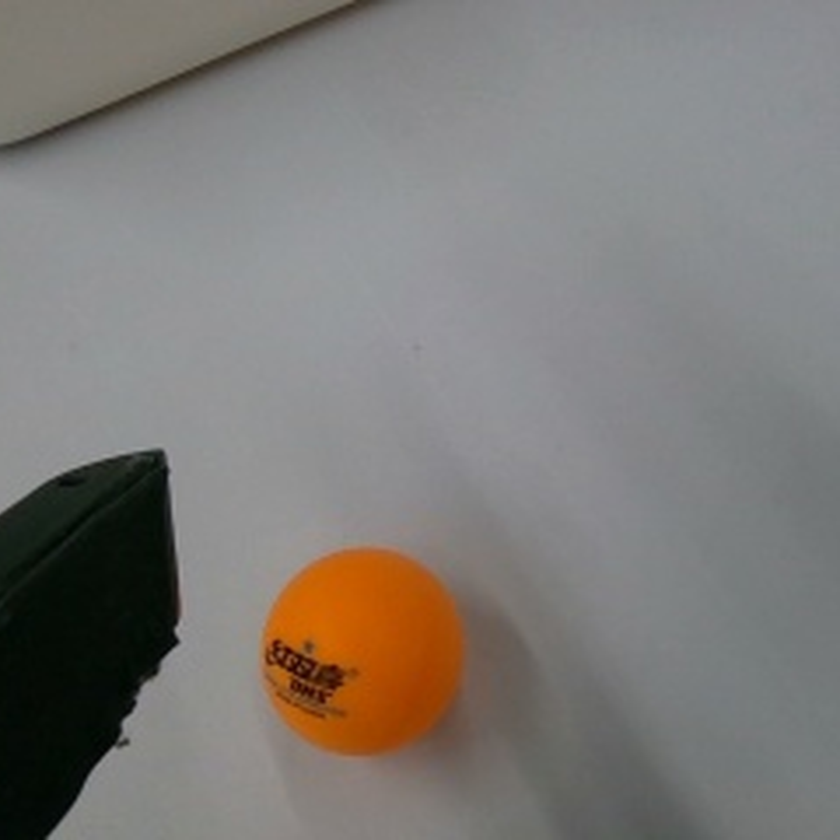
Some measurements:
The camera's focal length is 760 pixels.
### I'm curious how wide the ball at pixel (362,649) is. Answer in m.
approximately 0.038 m

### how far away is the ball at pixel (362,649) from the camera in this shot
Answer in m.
approximately 0.136 m

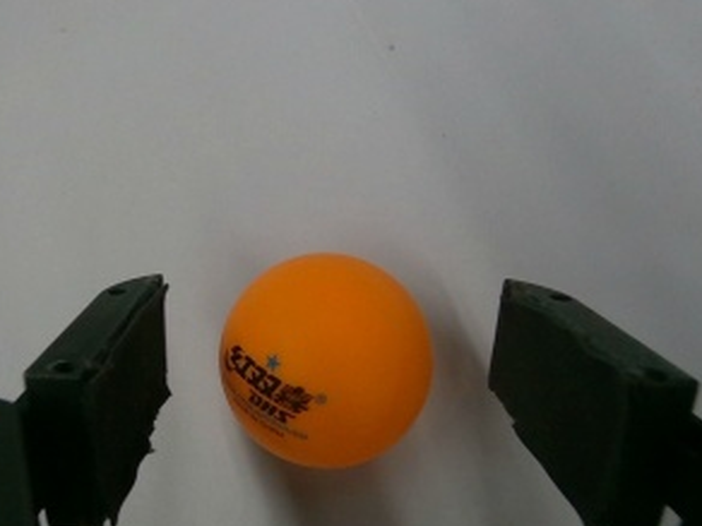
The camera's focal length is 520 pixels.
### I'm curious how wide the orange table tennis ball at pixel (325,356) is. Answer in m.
approximately 0.037 m

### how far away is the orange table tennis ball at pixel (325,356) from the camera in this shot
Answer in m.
approximately 0.083 m

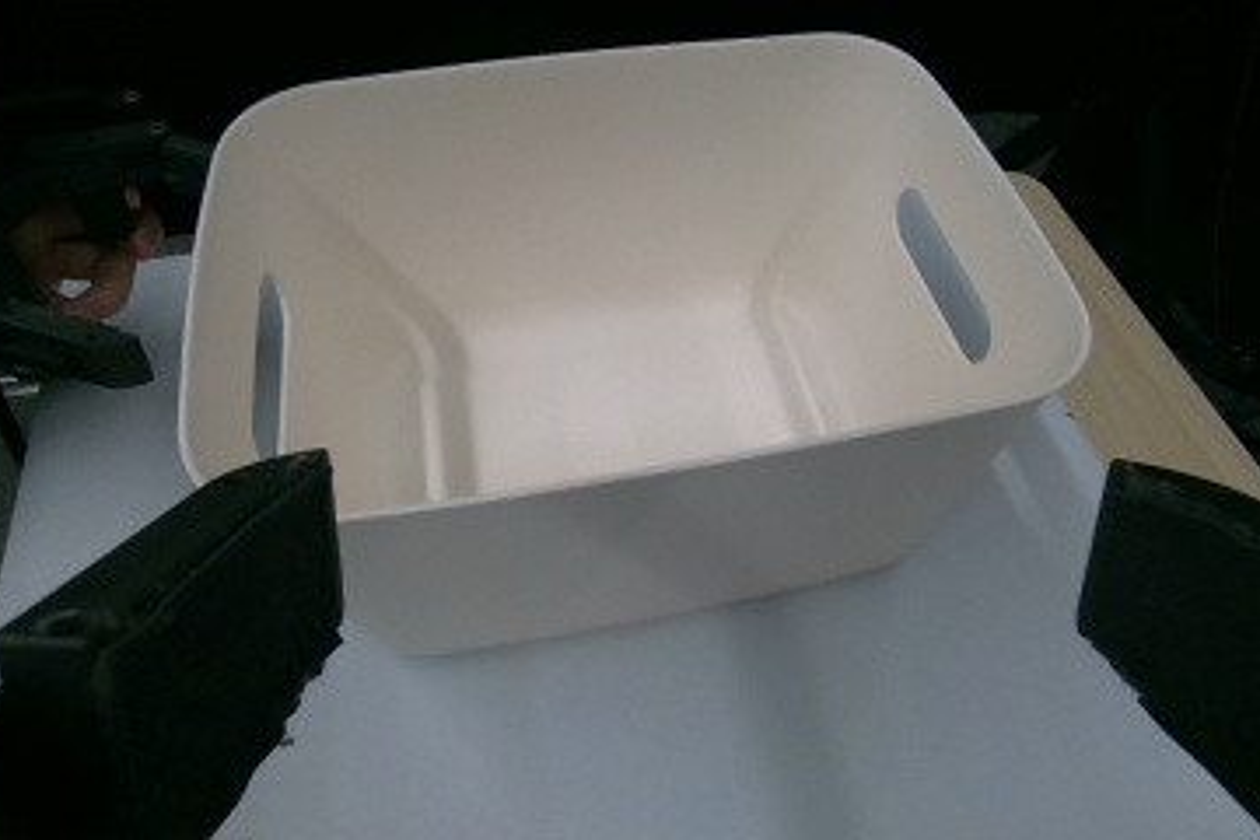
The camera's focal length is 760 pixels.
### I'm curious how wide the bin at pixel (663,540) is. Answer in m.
approximately 0.259 m

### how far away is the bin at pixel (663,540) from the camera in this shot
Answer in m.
approximately 0.237 m

